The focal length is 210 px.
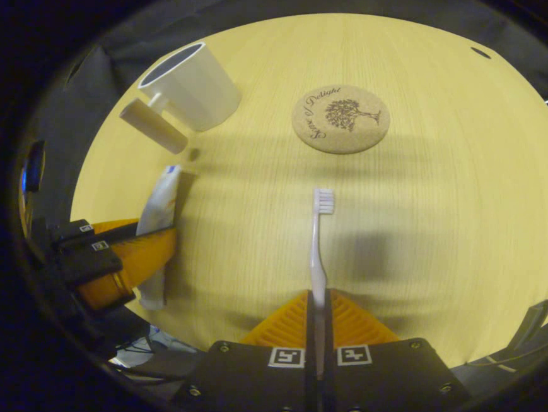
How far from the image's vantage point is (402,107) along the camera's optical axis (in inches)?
5.58

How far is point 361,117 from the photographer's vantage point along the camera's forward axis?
147 millimetres

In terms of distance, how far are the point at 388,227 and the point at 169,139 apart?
0.629 feet

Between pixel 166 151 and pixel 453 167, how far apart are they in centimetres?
29.4

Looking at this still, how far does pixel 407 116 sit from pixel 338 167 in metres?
0.092

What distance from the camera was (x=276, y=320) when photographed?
0.102 m

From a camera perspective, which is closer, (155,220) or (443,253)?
(443,253)

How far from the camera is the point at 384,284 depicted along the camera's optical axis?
121mm

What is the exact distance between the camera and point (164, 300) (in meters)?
0.171

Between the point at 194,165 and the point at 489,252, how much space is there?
29.2 cm

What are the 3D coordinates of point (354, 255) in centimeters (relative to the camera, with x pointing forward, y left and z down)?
(13.2, -5.6, 4.1)

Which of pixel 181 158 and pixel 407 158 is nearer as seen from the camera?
pixel 407 158

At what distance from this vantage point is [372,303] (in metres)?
0.121

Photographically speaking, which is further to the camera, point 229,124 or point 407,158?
point 229,124

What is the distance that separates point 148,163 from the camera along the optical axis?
0.216m

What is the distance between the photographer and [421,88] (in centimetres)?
13.8

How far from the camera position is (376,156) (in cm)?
14.0

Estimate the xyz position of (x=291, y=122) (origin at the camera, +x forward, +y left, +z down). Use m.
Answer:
(0.165, -0.012, -0.084)

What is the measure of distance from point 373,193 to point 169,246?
0.174m

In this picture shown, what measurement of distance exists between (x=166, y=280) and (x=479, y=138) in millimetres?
359

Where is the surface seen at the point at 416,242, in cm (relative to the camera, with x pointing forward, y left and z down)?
(11.9, -10.3, 3.1)
